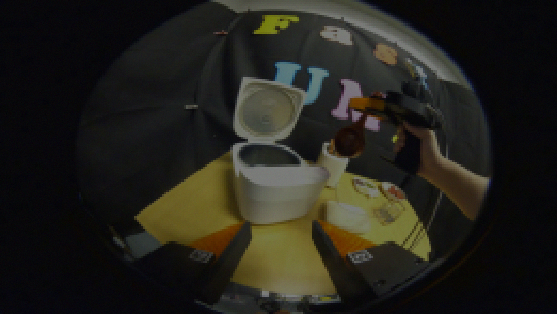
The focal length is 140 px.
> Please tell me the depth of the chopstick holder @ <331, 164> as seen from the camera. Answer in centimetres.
55.4
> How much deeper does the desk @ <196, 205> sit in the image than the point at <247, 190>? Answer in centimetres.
7.8
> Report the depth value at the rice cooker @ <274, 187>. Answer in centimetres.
26.6
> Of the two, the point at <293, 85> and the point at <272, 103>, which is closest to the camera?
point at <272, 103>
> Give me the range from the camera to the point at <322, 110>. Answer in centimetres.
75.6
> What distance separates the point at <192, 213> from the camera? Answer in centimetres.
32.0
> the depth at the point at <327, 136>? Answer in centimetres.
81.0
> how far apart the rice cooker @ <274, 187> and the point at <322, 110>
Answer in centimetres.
68.3
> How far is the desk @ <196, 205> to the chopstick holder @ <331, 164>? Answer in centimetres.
53.5
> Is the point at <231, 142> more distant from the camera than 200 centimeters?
no
